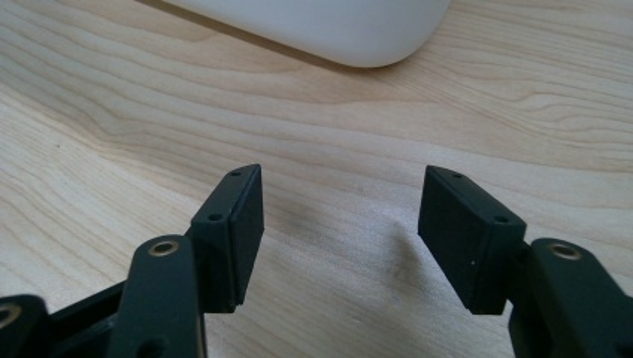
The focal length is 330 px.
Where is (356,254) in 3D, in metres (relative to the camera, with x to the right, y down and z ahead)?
(0.014, 0.026, 0.113)

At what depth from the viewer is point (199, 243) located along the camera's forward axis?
0.070 meters

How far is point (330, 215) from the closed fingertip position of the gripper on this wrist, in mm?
11

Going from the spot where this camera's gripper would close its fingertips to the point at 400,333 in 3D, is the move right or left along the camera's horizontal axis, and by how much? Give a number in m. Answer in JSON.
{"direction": "right", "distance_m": 0.018}

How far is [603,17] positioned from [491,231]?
0.179m

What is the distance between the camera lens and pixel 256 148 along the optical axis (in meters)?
0.133

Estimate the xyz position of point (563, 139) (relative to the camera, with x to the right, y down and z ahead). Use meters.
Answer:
(0.103, -0.016, 0.134)

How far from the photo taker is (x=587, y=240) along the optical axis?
115 mm

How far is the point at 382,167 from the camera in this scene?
0.129 meters

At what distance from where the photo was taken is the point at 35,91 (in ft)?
0.487

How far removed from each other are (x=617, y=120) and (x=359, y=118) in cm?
11.1

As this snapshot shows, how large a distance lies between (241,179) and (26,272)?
88 mm

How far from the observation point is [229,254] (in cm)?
7.1

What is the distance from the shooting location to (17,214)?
12.1 centimetres

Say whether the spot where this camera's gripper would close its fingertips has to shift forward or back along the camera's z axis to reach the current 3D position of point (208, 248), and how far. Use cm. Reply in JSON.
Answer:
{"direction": "back", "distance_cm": 4.2}

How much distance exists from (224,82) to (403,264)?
0.110m

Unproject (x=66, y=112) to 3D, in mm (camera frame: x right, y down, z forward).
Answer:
(-111, -29, 143)

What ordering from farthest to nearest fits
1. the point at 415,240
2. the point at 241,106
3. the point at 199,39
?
the point at 199,39 > the point at 241,106 > the point at 415,240

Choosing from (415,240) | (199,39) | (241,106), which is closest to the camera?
(415,240)

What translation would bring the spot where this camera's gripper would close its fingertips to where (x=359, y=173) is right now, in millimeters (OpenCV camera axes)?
(8, -9, 15)

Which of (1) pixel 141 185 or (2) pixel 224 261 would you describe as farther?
(1) pixel 141 185

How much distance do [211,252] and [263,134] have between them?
0.074 meters

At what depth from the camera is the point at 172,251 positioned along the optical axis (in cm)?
6.5

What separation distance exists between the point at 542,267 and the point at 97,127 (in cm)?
16.2

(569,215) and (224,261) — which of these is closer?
(224,261)

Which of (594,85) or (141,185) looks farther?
(594,85)

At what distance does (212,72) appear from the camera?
153 millimetres
